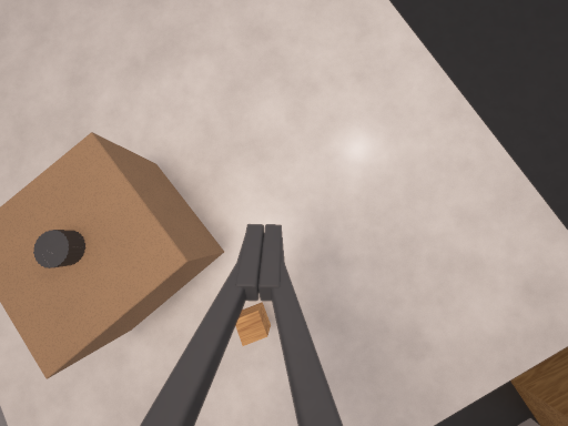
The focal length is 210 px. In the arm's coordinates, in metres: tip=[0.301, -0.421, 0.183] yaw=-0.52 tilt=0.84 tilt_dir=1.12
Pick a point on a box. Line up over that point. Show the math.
Box: at (114, 261)
Spot straight below the gripper: (282, 233)
Gap right in the picture ≈ -0.138 m
Gap up in the picture ≈ -0.027 m
Picture right, in the arm's axes = (cos(yaw), sin(yaw)) = (cos(-0.52), sin(-0.52)) = (0.868, -0.497)
Picture up, in the arm's axes = (-sin(yaw), cos(yaw)) = (0.497, 0.868)
Move = gap right × picture right + gap up × picture up = -0.138 × (0.868, -0.497) + (-0.027) × (0.497, 0.868) = (-0.133, 0.045) m
Goal = tip + move = (0.301, -0.421) + (-0.133, 0.045) = (0.168, -0.376) m
Length of the move = √((-0.133)² + 0.045²) = 0.140 m
Lined up already (within 0.02 m)? 0.140 ≥ 0.02, so no
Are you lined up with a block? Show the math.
Block: at (253, 324)
Spot straight below the gripper: (282, 233)
Gap right in the picture ≈ -0.028 m
Gap up in the picture ≈ -0.099 m
Picture right, in the arm's axes = (cos(yaw), sin(yaw)) = (cos(-0.52), sin(-0.52)) = (0.868, -0.497)
Picture up, in the arm's axes = (-sin(yaw), cos(yaw)) = (0.497, 0.868)
Move = gap right × picture right + gap up × picture up = -0.028 × (0.868, -0.497) + (-0.099) × (0.497, 0.868) = (-0.074, -0.072) m
Goal = tip + move = (0.301, -0.421) + (-0.074, -0.072) = (0.227, -0.493) m
Length of the move = √((-0.074)² + (-0.072)²) = 0.103 m
Lined up (within 0.02 m)? 0.103 ≥ 0.02, so no
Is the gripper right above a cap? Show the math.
Cap: at (59, 247)
Spot straight below the gripper: (282, 233)
Gap right in the picture ≈ -0.174 m
Gap up in the picture ≈ -0.016 m
Picture right, in the arm's axes = (cos(yaw), sin(yaw)) = (cos(-0.52), sin(-0.52)) = (0.868, -0.497)
Picture up, in the arm's axes = (-sin(yaw), cos(yaw)) = (0.497, 0.868)
Move = gap right × picture right + gap up × picture up = -0.174 × (0.868, -0.497) + (-0.016) × (0.497, 0.868) = (-0.159, 0.073) m
Goal = tip + move = (0.301, -0.421) + (-0.159, 0.073) = (0.142, -0.348) m
Length of the move = √((-0.159)² + 0.073²) = 0.175 m
Lined up (within 0.02 m)? 0.175 ≥ 0.02, so no
